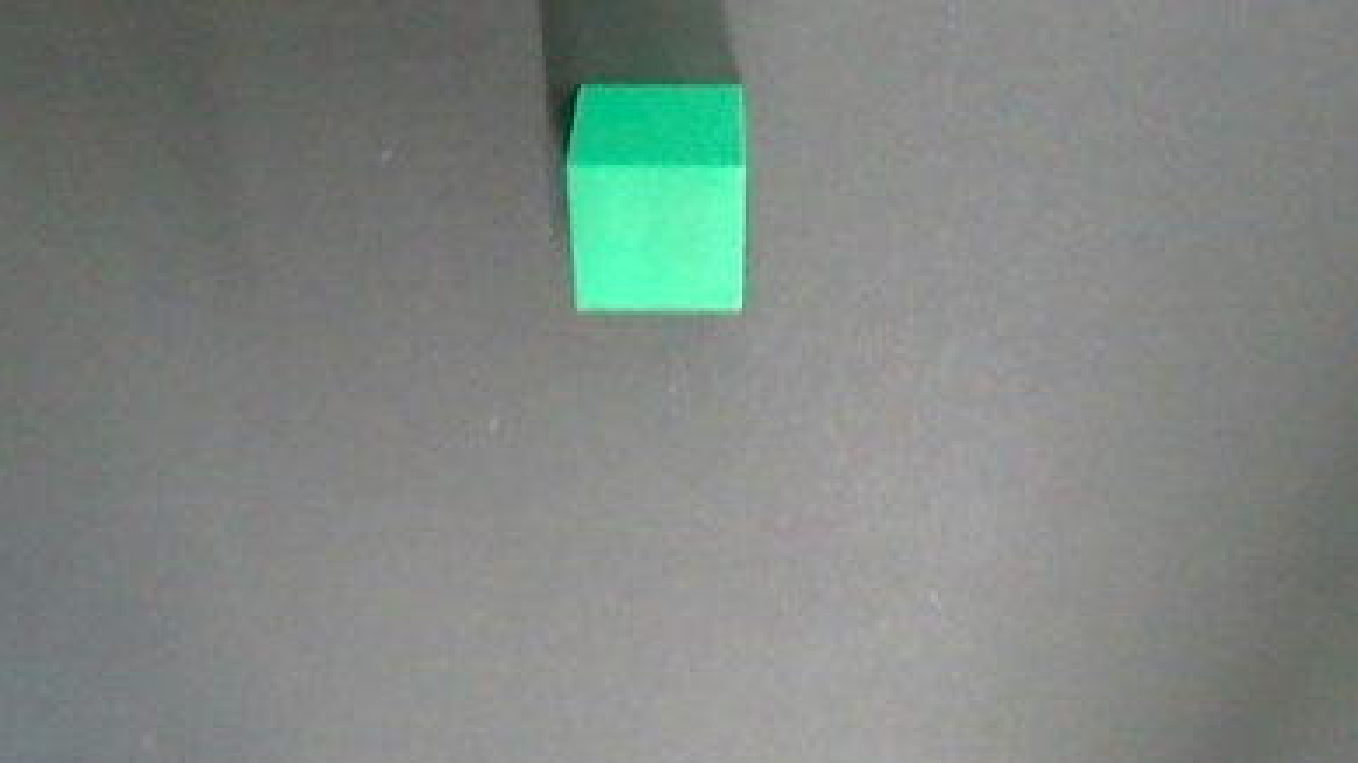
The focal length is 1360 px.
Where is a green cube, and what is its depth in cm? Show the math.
Pixel: (656, 152)
Edges: (656, 85), (656, 309)
Span in pixels = 309 - 85 = 224 px
True span ≈ 4.7 cm
Distance from the camera = focal length * true span / span in pixels = 1360 * 4.7 / 224 = 28.5 cm
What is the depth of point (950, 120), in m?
0.293
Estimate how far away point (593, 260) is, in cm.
27.7
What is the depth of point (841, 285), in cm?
32.1
